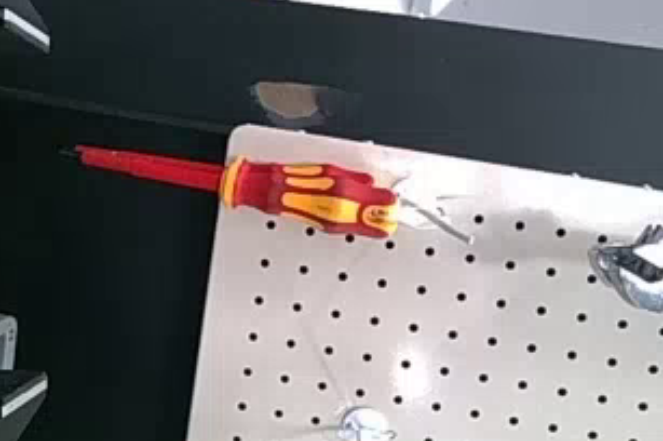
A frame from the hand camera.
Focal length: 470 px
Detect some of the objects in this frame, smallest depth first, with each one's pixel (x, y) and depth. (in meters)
red yellow screwdriver: [331, 197], 0.252 m
white pegboard hook: [415, 210], 0.333 m

